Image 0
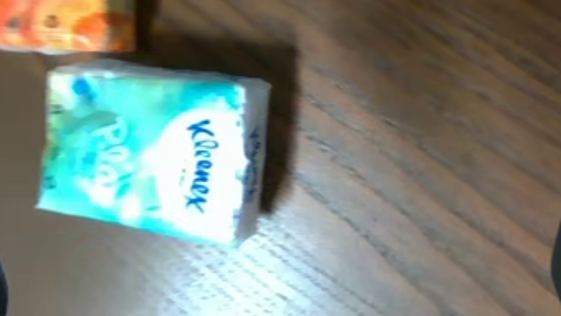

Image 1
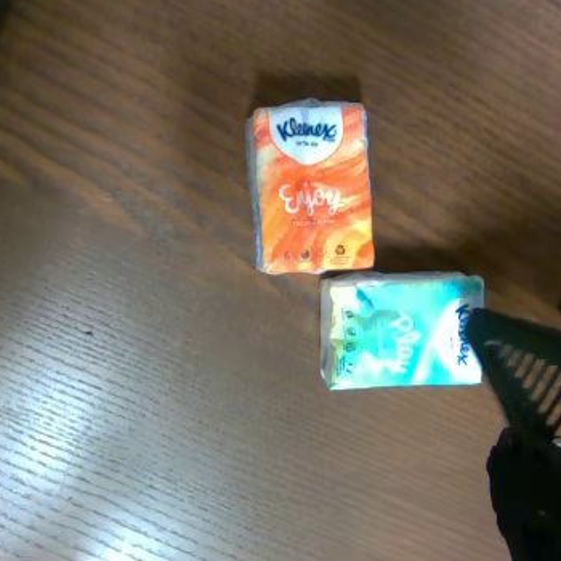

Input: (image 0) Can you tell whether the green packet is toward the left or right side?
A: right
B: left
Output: B
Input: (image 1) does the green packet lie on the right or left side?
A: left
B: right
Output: B
